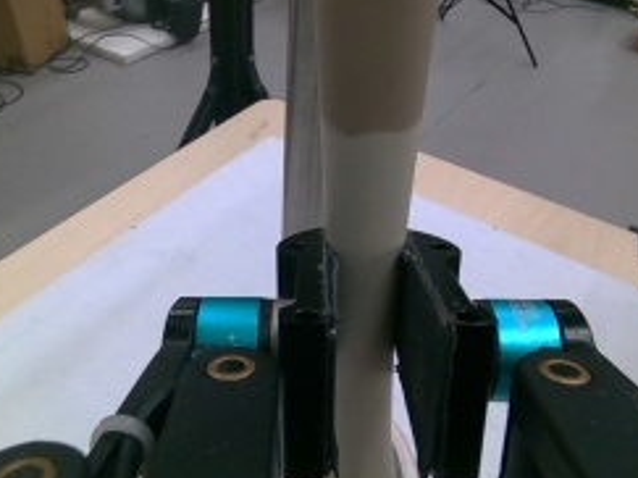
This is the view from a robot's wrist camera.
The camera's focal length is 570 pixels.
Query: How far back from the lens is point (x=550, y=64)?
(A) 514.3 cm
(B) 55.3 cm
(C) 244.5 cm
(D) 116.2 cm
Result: (C) 244.5 cm
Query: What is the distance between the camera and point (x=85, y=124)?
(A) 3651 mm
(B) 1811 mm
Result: (B) 1811 mm
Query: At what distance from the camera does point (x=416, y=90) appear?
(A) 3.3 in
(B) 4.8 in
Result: (A) 3.3 in
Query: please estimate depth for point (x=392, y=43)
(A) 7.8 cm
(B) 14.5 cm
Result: (A) 7.8 cm
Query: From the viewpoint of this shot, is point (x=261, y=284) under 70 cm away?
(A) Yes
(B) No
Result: (A) Yes
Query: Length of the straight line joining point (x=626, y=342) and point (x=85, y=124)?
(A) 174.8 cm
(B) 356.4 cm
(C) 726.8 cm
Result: (A) 174.8 cm
